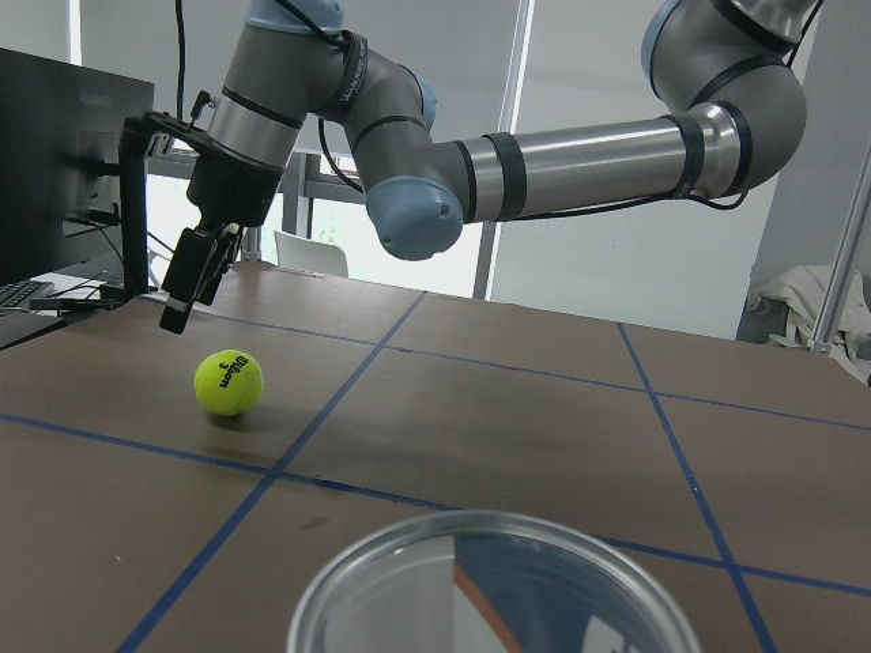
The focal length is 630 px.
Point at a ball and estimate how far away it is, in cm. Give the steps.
Position in the image: (227, 380)
Opposite edges: (193, 382), (263, 382)
Span in pixels = 263 - 193 = 70 px
True span ~ 6.8 cm
Depth = focal length * true span / span in pixels = 630 * 6.8 / 70 = 61.2 cm
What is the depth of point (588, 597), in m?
0.452
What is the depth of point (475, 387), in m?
0.831
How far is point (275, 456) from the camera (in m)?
0.596
